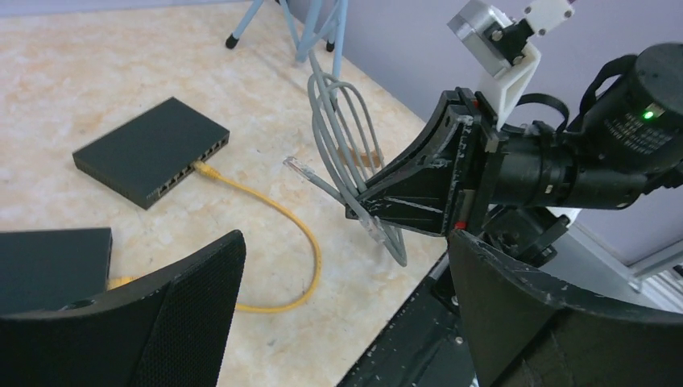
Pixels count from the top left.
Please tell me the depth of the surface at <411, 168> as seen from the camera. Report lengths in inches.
9.8 in

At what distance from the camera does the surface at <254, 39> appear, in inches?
28.5 in

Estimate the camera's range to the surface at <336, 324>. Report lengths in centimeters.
40.3 cm

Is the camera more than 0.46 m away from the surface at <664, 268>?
yes

